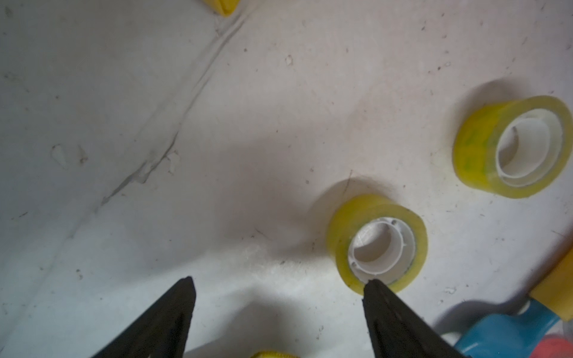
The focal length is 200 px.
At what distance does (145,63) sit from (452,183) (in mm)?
174

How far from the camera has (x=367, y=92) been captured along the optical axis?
106 mm

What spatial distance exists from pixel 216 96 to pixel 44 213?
0.355 ft

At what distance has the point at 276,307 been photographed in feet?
0.412

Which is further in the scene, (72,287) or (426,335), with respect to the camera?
(72,287)

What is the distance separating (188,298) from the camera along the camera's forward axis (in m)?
0.088

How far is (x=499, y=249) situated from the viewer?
0.130 m

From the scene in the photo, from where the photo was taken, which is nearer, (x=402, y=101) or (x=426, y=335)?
(x=426, y=335)

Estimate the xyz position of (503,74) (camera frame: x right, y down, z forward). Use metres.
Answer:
(0.116, -0.052, 0.110)

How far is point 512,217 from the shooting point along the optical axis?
0.127 metres

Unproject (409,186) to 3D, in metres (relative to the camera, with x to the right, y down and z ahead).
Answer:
(0.070, 0.004, 0.118)

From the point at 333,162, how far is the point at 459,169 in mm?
72

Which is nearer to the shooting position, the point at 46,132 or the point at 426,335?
the point at 426,335

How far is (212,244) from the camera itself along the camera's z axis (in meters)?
0.114

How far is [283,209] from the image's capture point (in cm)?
11.4

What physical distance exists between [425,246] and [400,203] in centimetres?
2.4

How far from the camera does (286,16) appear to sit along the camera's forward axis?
96mm

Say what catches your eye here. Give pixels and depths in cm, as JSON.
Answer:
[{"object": "yellow roll", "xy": [376, 243], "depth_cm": 12.1}]
